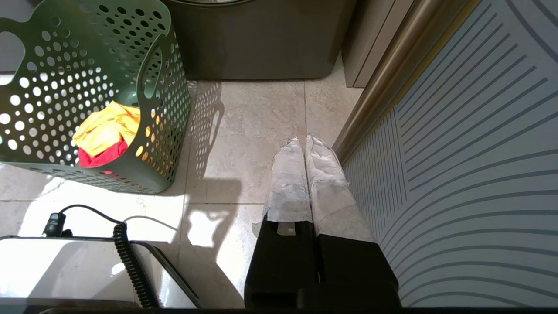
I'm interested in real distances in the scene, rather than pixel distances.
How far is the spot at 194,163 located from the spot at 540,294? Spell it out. seven hundred three millimetres
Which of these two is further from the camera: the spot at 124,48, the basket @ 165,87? the spot at 124,48
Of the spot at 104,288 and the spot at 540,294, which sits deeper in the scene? the spot at 104,288
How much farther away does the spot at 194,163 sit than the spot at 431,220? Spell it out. four hundred seventy-three millimetres
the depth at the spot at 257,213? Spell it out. seven hundred seventeen millimetres
